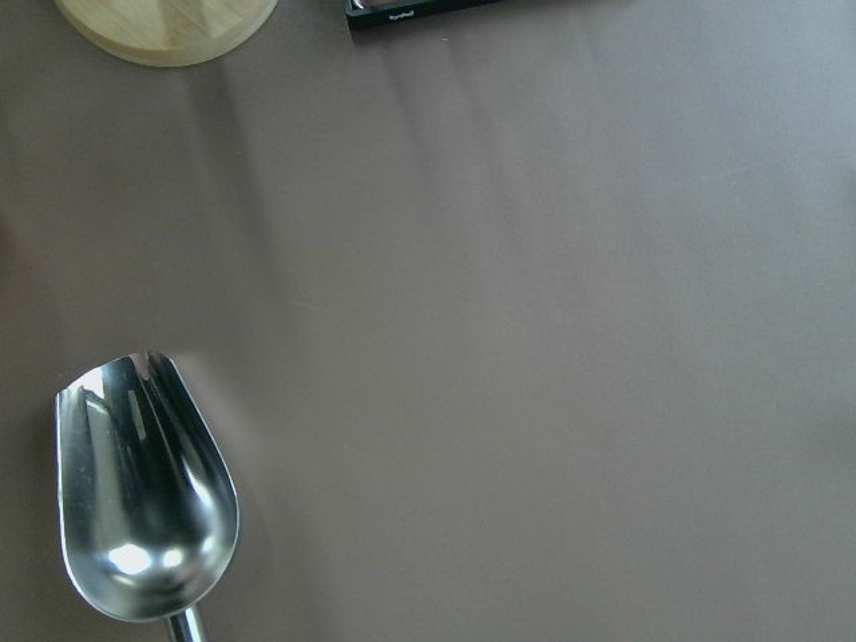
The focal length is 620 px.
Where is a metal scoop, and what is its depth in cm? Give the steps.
Location: (149, 514)
Edge pixels: (58, 501), (236, 495)
Size in the image = √((236 − 58)² + (501 − 495)²) = 178 px
Real size ≈ 9.8 cm
Depth = focal length × real size / size in the image = 620 × 9.8 / 178 = 34.1 cm
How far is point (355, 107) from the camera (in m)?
0.389
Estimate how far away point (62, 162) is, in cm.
37.9
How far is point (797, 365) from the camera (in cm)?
39.5
